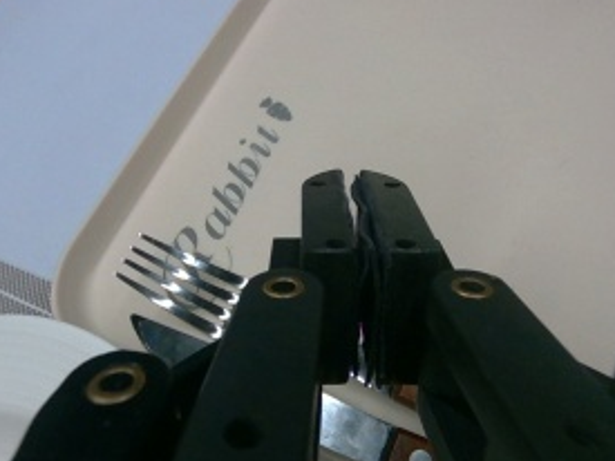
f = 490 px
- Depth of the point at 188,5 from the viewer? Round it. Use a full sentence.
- From where the picture was taken, the point at 188,5 is about 29 centimeters away.
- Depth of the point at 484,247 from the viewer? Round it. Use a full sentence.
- From where the picture was taken, the point at 484,247 is about 16 centimeters away.
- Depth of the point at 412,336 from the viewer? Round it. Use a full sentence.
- From where the picture was taken, the point at 412,336 is about 8 centimeters away.
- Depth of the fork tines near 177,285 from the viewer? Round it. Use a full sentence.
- From where the picture was taken, the fork tines near 177,285 is about 19 centimeters away.
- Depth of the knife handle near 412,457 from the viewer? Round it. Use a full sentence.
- From where the picture was taken, the knife handle near 412,457 is about 13 centimeters away.
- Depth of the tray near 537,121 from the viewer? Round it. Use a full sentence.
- From where the picture was taken, the tray near 537,121 is about 18 centimeters away.
